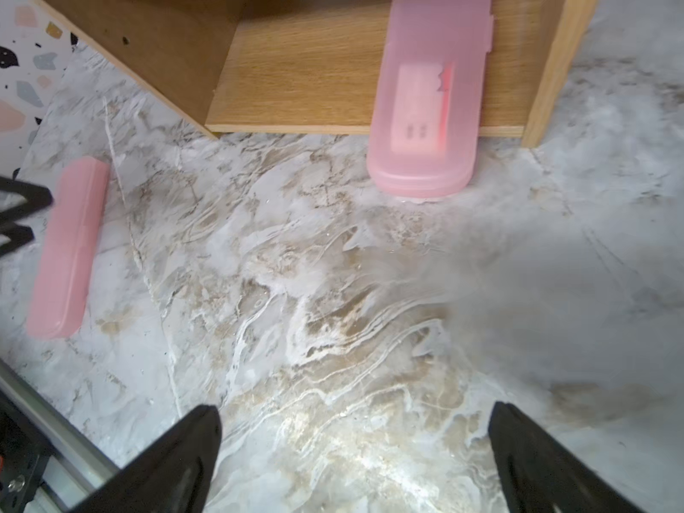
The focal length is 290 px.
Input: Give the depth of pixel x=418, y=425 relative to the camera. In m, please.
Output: about 0.191 m
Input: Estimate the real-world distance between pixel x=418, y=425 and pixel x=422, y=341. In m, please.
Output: about 0.051 m
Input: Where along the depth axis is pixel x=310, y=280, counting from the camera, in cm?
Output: about 24.7 cm
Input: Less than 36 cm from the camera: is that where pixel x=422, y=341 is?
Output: yes
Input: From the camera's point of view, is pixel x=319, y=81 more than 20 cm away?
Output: yes
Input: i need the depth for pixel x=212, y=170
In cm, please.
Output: about 32.4 cm
